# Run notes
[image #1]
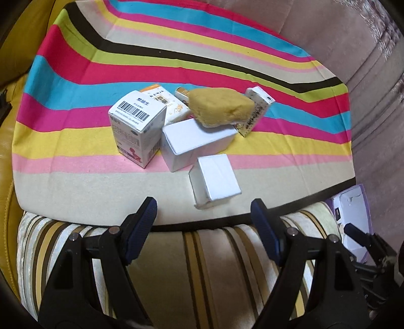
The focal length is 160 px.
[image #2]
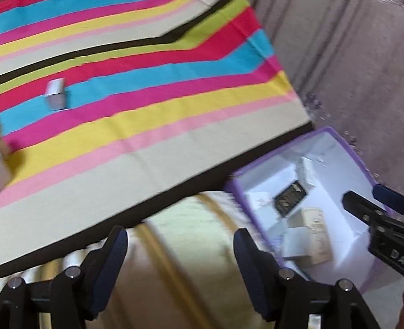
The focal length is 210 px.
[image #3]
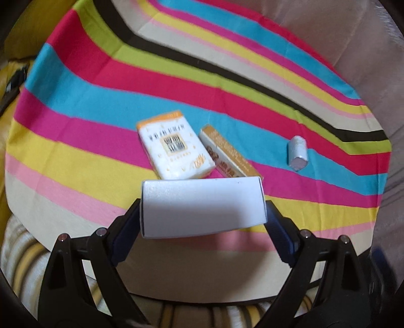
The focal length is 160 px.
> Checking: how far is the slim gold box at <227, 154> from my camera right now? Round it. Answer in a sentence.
I'd estimate 6 inches.
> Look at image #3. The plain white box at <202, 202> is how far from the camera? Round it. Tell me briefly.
Looks like 4 inches.
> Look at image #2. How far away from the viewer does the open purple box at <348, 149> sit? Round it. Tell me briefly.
15 inches, roughly.
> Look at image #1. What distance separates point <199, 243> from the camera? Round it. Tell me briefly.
5 inches, roughly.
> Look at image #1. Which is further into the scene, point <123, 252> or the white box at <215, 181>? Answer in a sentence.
My answer is the white box at <215, 181>.
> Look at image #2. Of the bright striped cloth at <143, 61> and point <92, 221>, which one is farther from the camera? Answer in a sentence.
It would be the bright striped cloth at <143, 61>.
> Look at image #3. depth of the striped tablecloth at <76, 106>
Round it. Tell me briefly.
Depth: 6 inches.
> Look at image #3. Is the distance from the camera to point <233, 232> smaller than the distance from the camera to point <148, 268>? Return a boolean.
False
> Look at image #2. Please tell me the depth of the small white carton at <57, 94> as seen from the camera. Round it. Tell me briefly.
Close to 9 inches.
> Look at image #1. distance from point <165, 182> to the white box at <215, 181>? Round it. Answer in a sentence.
It's about 2 inches.
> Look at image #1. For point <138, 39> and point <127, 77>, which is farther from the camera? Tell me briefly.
Probably point <138, 39>.
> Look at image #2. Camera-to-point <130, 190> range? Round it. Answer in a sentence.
Point <130, 190> sits about 8 inches away.
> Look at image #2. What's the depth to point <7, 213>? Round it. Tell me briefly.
About 6 inches from the camera.
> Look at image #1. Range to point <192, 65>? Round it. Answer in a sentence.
The depth is 12 inches.
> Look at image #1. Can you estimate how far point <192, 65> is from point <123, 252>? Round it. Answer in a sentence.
I'd say 14 inches.
